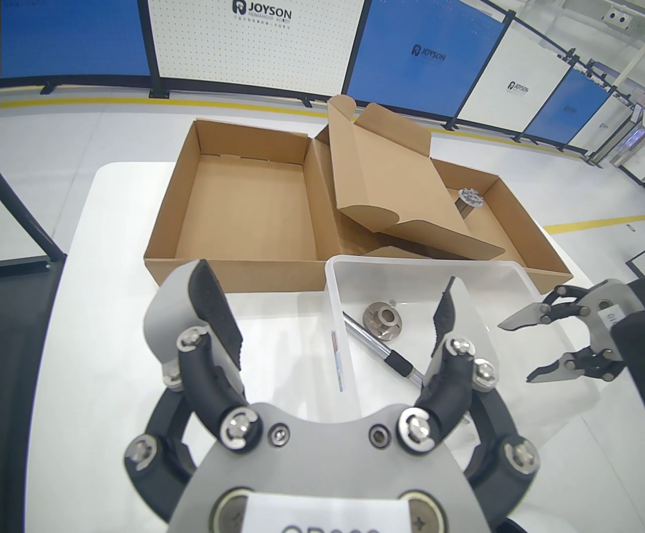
Compare the depth of the bin wall @ <332, 283> and the point at <217, 55>. Which is farther?

the point at <217, 55>

camera to the point at <84, 81> distance pls

approx. 145.4 centimetres

Would the point at <515, 257> be more than 30 centimetres from the camera in this shot?

yes

Measure how far the point at <543, 332> and the bin wall @ <332, 283> are from each other.

approx. 29.9 centimetres

The point at <132, 372> closer than 36 centimetres to the lens?

yes

Straight-line distance, the point at <353, 213> to the point at <217, 55>?

approx. 200.0 centimetres

